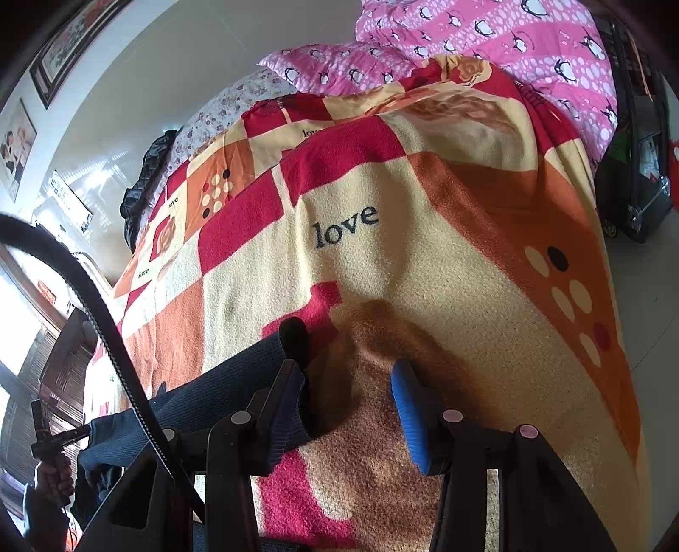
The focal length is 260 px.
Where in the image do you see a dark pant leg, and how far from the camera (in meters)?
(220,390), 0.140 meters

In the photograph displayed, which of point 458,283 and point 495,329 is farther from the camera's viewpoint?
point 458,283

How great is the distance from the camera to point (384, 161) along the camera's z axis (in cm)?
21.1

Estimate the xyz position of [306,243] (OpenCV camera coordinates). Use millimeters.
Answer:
(-28, -46, 207)

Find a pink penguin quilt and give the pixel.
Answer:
(509, 43)

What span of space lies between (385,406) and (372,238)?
0.114 metres

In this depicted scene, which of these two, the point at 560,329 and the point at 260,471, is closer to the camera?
the point at 260,471

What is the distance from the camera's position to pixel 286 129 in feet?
2.093

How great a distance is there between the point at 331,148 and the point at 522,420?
0.272 meters

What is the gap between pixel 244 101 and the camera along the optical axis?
0.681 meters

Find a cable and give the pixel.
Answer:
(106,323)

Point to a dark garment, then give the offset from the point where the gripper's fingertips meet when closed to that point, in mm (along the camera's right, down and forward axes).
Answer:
[139,190], offset (-847, -501, 653)

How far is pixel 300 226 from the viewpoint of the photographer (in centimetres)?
22.0

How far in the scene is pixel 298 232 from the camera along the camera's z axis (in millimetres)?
221

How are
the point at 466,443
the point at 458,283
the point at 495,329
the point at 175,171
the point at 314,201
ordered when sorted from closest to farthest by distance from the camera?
1. the point at 466,443
2. the point at 495,329
3. the point at 458,283
4. the point at 314,201
5. the point at 175,171

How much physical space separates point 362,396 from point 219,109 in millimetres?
1052

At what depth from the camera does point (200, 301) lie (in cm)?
26.7

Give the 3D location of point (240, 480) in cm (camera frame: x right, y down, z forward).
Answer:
(-2.6, 4.6, 5.2)

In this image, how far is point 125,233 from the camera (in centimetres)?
89.6

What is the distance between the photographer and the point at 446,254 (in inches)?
6.23

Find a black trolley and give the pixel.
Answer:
(637, 170)

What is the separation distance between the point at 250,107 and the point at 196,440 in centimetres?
99.6
